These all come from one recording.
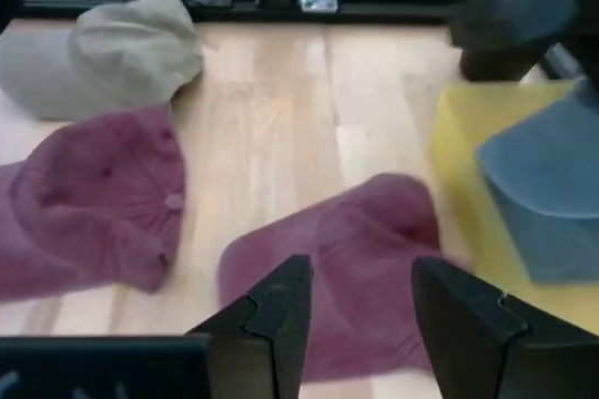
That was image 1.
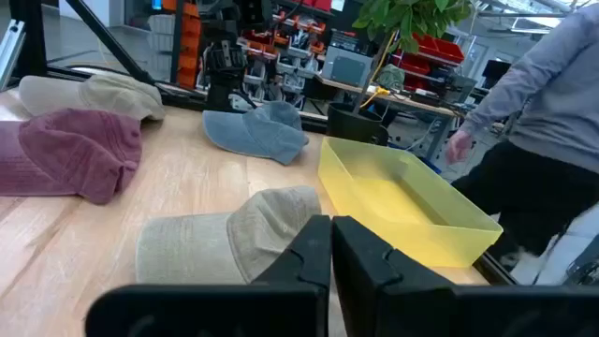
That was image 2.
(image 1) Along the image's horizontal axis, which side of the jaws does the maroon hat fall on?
left

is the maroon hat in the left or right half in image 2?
left

